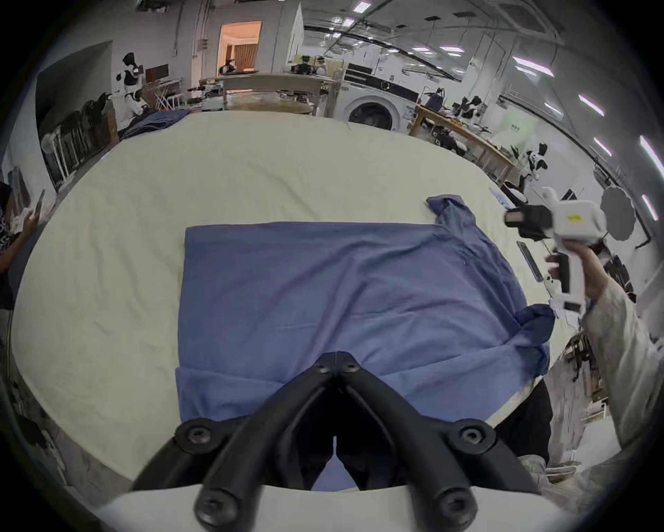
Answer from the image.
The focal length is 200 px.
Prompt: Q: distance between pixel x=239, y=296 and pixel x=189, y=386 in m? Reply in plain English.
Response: About 0.12 metres.

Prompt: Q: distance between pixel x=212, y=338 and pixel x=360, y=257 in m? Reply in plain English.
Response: About 0.22 metres.

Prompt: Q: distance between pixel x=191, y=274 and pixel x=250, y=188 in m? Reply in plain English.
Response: About 0.20 metres.

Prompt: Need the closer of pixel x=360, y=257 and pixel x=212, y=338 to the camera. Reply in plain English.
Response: Pixel x=212, y=338 is the nearer one.

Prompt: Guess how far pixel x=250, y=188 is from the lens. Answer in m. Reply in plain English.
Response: Its depth is about 0.32 metres.

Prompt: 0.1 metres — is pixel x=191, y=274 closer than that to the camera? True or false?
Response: False

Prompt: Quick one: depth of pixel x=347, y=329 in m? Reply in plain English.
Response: Approximately 0.23 metres.

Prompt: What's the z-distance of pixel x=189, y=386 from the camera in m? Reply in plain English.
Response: Maybe 0.14 metres.

